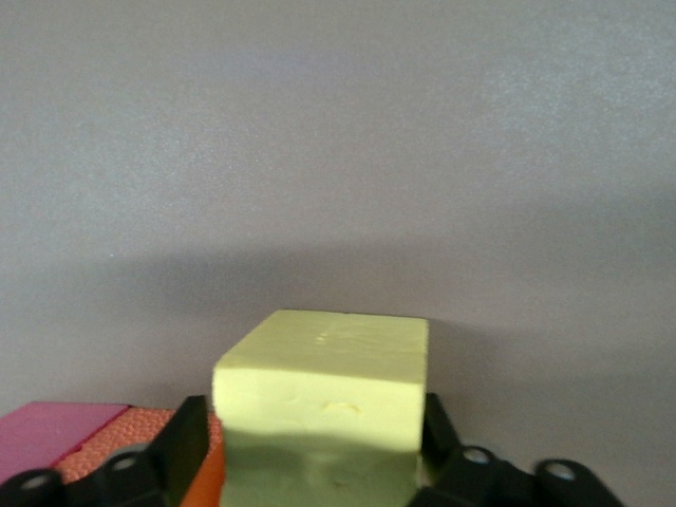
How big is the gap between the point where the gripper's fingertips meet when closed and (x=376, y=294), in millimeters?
51

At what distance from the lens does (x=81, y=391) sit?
8.06 inches

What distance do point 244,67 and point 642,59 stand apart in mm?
143

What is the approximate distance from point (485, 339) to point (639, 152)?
86mm

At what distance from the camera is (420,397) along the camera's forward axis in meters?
0.112

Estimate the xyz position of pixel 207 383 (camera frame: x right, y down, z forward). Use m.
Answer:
(-0.062, 0.060, 0.189)

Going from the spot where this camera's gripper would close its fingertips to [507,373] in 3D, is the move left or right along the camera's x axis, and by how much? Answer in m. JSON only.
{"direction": "right", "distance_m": 0.077}

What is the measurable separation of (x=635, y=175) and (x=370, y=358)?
0.113 m

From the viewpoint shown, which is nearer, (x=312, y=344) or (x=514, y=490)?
(x=514, y=490)

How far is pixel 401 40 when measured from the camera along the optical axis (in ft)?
0.492

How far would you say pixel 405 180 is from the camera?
15.7 cm

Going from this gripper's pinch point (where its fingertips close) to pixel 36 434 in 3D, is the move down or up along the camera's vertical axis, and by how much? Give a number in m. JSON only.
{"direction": "down", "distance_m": 0.021}

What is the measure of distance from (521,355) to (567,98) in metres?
0.097

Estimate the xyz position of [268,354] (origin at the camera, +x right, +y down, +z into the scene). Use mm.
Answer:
(-23, 31, 129)

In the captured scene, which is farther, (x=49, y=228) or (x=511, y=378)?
(x=49, y=228)

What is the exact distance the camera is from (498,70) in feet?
0.478

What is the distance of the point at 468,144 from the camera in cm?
15.1

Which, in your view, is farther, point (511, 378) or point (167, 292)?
point (167, 292)

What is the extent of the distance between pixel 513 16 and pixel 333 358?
133mm

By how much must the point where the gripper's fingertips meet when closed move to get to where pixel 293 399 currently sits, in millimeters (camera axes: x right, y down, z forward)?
(-3, -18, -46)

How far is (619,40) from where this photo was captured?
0.137 meters

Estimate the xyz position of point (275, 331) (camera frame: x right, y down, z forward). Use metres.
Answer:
(-0.024, 0.028, 0.151)

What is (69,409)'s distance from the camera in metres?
0.200

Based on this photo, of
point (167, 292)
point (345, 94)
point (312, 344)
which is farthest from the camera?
point (167, 292)

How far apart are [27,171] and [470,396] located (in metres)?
0.223

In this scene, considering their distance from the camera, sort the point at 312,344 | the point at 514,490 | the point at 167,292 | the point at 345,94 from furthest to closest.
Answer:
the point at 167,292, the point at 345,94, the point at 312,344, the point at 514,490

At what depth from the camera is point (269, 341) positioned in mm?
140
